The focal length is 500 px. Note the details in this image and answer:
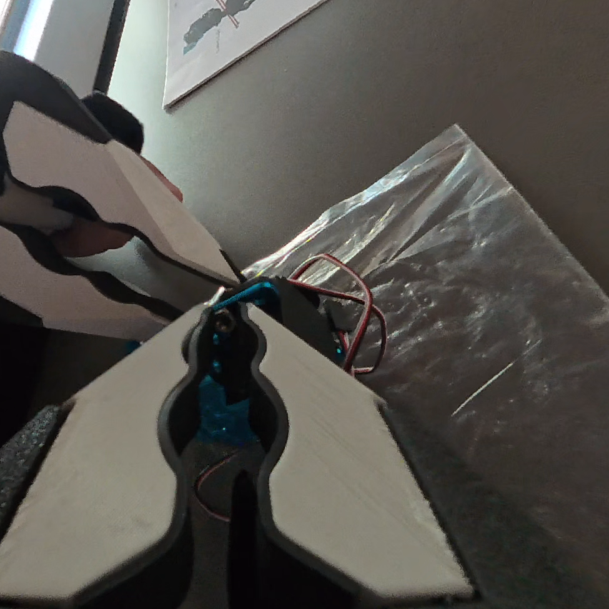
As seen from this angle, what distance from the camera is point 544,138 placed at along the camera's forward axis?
7.83 inches

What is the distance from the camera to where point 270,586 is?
7.1cm

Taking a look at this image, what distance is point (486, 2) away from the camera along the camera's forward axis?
9.53 inches

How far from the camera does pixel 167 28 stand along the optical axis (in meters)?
0.391

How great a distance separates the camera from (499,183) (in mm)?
198

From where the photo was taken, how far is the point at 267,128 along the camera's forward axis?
280mm

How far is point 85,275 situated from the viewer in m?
0.166

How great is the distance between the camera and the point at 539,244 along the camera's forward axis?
7.12 inches

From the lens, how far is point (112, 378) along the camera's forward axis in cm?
9.6
